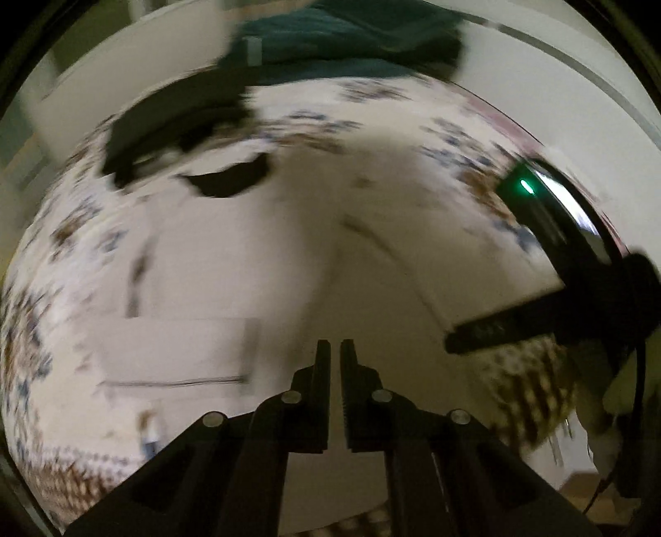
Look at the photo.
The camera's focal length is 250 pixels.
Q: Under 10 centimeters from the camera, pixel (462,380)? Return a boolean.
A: False
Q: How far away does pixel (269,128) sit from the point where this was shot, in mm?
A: Roughly 474 millimeters
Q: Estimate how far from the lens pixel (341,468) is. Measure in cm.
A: Roughly 18.2 centimeters
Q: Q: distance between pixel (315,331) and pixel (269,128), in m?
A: Roughly 0.458 meters
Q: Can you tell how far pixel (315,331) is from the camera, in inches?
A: Roughly 9.9 inches
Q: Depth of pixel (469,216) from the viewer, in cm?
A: Roughly 33.4 centimeters
